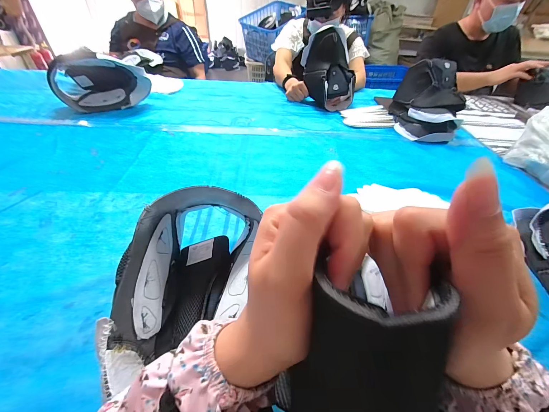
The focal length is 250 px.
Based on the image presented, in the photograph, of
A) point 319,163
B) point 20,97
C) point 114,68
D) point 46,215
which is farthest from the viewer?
point 20,97

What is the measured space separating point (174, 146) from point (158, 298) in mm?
446

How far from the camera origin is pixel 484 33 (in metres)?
1.053

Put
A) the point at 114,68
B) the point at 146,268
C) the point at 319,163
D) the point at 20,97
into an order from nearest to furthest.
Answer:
the point at 146,268 → the point at 319,163 → the point at 114,68 → the point at 20,97

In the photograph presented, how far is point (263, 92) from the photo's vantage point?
37.97 inches

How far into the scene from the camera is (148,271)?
0.949ft

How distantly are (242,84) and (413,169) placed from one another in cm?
74.7

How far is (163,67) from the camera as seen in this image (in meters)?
1.358

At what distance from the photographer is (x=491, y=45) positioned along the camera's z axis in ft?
3.589

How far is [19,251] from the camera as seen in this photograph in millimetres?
398

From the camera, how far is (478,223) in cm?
9.3

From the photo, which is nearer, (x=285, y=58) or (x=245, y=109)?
(x=245, y=109)

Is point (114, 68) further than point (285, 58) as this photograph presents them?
No

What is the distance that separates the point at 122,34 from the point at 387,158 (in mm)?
1549

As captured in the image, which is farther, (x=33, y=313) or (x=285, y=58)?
(x=285, y=58)

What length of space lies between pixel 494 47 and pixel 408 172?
1.029 meters

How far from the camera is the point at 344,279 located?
112 millimetres

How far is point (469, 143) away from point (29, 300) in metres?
1.039

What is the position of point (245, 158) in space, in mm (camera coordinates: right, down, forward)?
(-73, -120, 615)

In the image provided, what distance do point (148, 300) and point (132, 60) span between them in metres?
1.448

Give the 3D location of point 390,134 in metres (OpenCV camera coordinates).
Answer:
(0.356, -0.218, 0.751)

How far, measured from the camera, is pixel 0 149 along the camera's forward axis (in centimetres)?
61.3

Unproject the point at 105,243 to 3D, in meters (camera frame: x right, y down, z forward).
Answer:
(-0.283, 0.063, 0.413)
